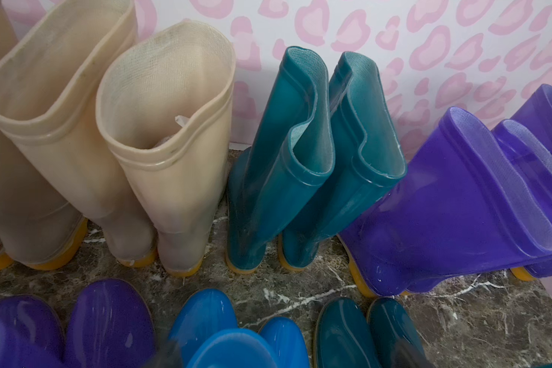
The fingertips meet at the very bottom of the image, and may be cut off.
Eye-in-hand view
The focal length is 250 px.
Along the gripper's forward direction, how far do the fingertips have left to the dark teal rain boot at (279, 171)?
5.0 in
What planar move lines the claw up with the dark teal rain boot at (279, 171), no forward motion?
left: 0.2 in / up: 0.9 in
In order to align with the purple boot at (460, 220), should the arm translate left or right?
right
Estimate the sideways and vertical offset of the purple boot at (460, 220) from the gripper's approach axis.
right: 7.3 in / down: 1.7 in
